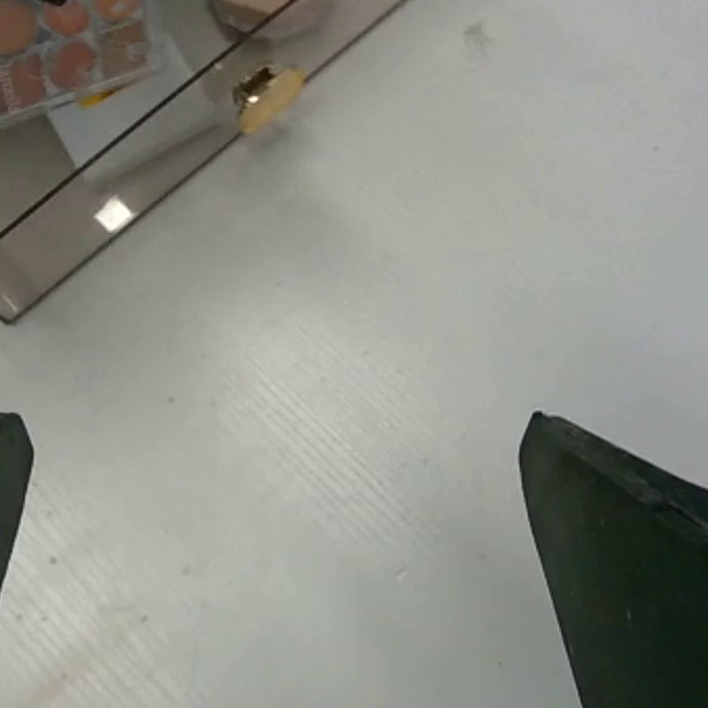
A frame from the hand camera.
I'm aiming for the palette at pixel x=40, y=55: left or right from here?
The palette at pixel x=40, y=55? left.
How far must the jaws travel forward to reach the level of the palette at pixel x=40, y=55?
Close to 0.181 metres.
